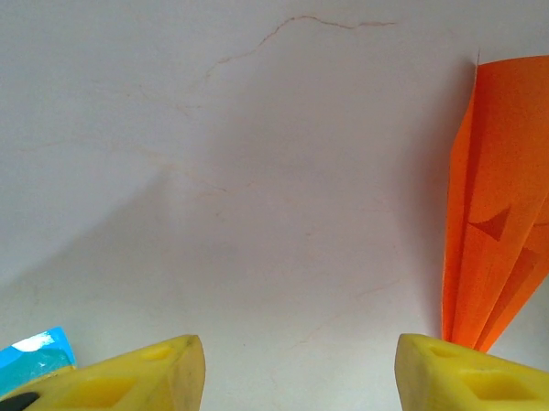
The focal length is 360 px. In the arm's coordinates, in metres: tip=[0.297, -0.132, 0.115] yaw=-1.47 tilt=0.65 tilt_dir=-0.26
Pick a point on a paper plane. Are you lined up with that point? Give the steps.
Paper plane: at (504, 229)
Going straight down, the gripper lands at: (250, 313)
Gap right in the image ~ 0.131 m
Gap up in the image ~ 0.042 m
Image right, in the arm's axes = (cos(yaw), sin(yaw)) = (cos(-1.47), sin(-1.47)) = (0.101, -0.995)
Image up, in the arm's axes = (-sin(yaw), cos(yaw)) = (0.995, 0.101)
Move = gap right * image right + gap up * image up = 0.131 * (0.101, -0.995) + 0.042 * (0.995, 0.101) = (0.055, -0.126) m
Goal = tip + move = (0.297, -0.132) + (0.055, -0.126) = (0.352, -0.258) m
Distance to move = sqrt(0.055**2 + (-0.126)**2) = 0.137 m
Lined up (within 0.02 m)? 0.137 >= 0.02, so no
